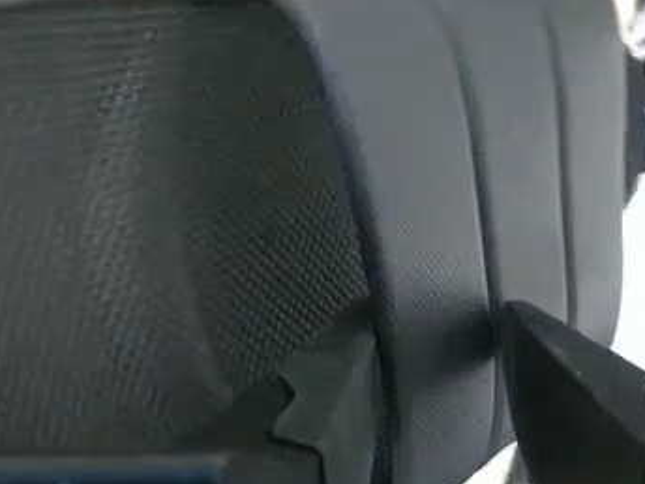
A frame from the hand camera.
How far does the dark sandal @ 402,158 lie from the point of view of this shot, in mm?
101 millimeters
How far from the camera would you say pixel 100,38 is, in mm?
100 millimeters
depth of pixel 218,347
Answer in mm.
113 millimeters
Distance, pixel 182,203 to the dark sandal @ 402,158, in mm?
39 millimeters
